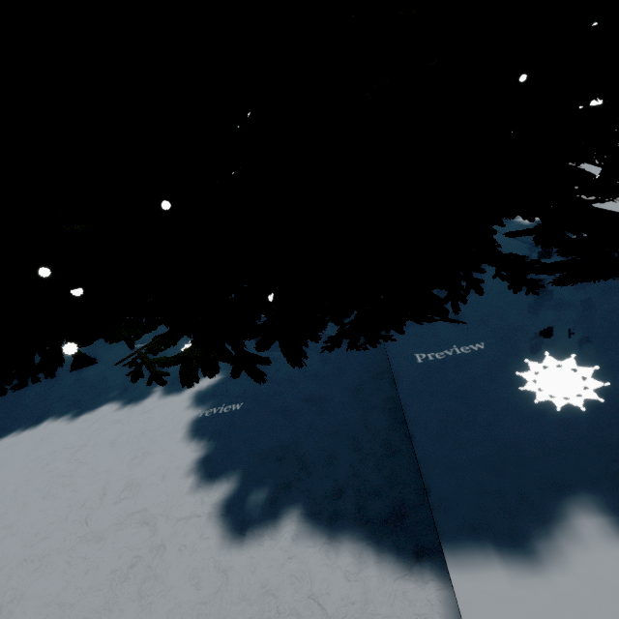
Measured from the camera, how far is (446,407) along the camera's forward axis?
94.3 inches

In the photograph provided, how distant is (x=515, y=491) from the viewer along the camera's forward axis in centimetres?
172

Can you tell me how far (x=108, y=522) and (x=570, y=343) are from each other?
4106 millimetres

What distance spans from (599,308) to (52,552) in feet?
16.9

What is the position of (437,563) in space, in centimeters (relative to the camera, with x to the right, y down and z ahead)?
(69, 136, 166)

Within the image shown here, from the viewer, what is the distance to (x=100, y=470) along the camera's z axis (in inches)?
125

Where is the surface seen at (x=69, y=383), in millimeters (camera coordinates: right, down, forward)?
(-4359, 1342, 5613)

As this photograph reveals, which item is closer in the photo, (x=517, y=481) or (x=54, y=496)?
(x=517, y=481)

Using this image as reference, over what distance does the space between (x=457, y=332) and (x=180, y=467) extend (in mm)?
3020

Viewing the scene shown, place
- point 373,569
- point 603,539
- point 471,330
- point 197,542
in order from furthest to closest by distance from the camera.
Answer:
point 471,330
point 197,542
point 373,569
point 603,539

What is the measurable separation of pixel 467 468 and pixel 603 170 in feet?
7.12

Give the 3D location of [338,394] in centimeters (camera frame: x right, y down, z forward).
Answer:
(30, 86, 314)

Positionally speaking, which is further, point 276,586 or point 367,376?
point 367,376

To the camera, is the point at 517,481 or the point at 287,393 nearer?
the point at 517,481

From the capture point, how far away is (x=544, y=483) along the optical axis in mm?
1717

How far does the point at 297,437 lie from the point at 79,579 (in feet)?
5.84

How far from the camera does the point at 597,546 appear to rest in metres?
1.41

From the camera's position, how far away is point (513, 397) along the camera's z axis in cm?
228

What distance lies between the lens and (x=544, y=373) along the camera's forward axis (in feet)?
2.30

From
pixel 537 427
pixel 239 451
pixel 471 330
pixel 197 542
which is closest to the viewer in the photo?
pixel 537 427

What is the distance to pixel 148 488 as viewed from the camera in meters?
2.74

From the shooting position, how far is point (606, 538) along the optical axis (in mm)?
1430

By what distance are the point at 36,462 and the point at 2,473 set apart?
0.44 meters
